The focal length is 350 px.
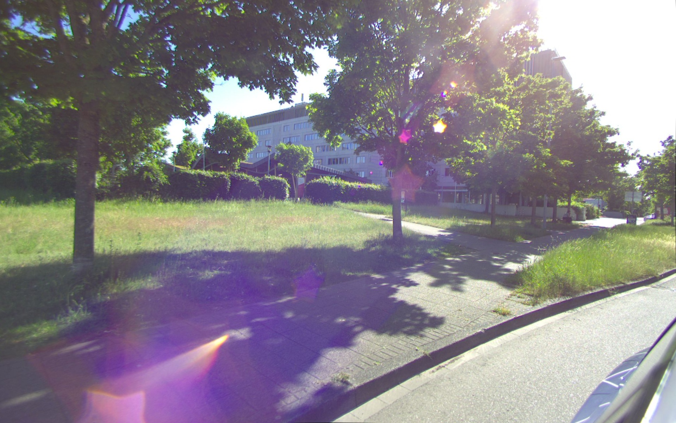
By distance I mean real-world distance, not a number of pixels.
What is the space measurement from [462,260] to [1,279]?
8.52 meters

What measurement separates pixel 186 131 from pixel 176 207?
14.8 m

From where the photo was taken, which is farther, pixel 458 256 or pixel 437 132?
pixel 437 132

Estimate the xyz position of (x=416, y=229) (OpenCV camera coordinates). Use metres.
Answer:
(3.66, 0.93, 15.35)

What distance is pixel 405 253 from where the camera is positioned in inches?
338

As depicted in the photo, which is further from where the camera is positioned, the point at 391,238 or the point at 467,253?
the point at 391,238

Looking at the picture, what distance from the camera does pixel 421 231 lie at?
1470 centimetres

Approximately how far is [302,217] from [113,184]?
1175cm

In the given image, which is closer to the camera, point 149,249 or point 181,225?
point 149,249

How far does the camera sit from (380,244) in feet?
30.8

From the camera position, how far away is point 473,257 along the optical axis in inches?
356

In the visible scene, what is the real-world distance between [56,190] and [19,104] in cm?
1476

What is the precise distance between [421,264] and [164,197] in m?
17.1

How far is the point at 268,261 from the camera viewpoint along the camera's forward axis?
672cm

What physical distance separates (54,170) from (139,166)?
4.01m

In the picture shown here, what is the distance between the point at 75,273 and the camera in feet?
15.2

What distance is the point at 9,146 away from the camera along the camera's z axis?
31.8 metres

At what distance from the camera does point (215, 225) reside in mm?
12339

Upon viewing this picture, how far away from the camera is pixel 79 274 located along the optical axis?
15.3ft

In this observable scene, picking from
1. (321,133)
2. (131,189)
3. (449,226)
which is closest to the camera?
(321,133)

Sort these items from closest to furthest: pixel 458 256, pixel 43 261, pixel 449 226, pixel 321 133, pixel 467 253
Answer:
pixel 43 261
pixel 458 256
pixel 467 253
pixel 321 133
pixel 449 226

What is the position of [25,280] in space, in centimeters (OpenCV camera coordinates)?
(-417, 95, 473)

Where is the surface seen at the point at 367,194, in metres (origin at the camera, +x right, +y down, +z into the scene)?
(3.25, -1.26, 34.05)
